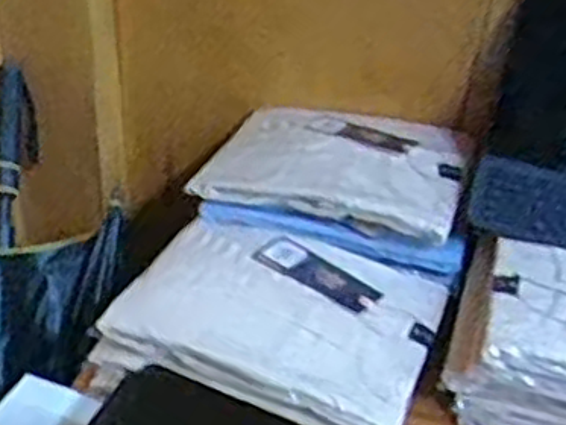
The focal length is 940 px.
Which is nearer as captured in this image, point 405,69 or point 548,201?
point 548,201

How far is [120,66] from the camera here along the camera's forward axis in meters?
1.111

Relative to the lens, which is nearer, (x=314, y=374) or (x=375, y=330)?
(x=314, y=374)

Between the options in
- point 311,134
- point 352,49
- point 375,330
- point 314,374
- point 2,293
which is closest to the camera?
point 314,374

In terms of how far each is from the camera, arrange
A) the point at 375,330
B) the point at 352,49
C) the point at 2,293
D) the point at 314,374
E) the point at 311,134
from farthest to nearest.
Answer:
the point at 352,49 → the point at 311,134 → the point at 2,293 → the point at 375,330 → the point at 314,374

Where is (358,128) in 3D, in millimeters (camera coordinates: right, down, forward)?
(82, -92, 1038)

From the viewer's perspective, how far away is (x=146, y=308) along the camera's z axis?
2.560 ft

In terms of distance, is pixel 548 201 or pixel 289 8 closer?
pixel 548 201

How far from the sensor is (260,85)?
4.098 ft

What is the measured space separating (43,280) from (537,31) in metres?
0.611

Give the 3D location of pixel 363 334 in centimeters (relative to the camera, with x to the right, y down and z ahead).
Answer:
(7.0, 10.6, 81.8)

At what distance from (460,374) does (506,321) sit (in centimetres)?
5.8

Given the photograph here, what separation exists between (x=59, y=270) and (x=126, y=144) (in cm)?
25.2

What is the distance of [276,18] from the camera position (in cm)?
112.0

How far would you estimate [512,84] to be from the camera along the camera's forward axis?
3.956 ft

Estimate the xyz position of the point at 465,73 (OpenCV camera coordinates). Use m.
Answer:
(0.223, -0.170, 1.179)

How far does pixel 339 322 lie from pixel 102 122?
1.504 feet

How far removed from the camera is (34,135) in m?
1.129

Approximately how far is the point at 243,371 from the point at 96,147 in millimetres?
487

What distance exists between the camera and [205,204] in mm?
934

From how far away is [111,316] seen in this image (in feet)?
2.582

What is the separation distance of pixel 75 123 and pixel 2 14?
15.5cm

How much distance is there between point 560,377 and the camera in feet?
2.434
